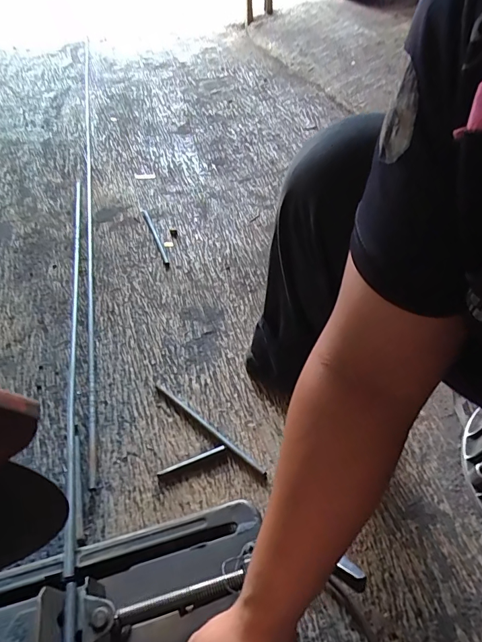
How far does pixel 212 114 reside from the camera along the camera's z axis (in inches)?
63.02

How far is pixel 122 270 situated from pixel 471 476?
800 millimetres

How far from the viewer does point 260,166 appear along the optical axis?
127.3 centimetres

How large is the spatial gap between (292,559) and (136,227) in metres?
0.929

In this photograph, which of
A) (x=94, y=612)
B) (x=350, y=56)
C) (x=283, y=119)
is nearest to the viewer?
(x=94, y=612)

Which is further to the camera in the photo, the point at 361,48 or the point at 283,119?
the point at 361,48

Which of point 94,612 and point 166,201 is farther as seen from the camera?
point 166,201

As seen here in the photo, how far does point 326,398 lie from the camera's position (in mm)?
304

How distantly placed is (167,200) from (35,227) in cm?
36.9

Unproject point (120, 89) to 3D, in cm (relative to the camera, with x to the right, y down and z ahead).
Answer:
(-57.8, -111.5, 190.5)

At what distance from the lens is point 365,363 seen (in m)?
0.282

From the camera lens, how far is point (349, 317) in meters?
0.288

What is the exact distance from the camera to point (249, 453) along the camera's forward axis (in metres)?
0.635

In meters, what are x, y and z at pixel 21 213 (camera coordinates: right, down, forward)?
(-0.628, -0.308, 1.137)

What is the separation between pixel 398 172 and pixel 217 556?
0.466m

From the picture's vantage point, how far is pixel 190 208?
1123 millimetres

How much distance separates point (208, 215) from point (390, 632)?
94.6 centimetres

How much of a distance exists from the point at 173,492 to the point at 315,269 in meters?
0.417

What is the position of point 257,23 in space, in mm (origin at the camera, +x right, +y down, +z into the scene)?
(99, -1794, 2386)

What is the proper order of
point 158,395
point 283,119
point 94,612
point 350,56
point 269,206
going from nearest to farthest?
1. point 94,612
2. point 158,395
3. point 269,206
4. point 283,119
5. point 350,56

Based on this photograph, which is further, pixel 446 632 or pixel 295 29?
pixel 295 29

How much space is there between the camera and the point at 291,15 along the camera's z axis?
2338 millimetres

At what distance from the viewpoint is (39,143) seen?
1453mm
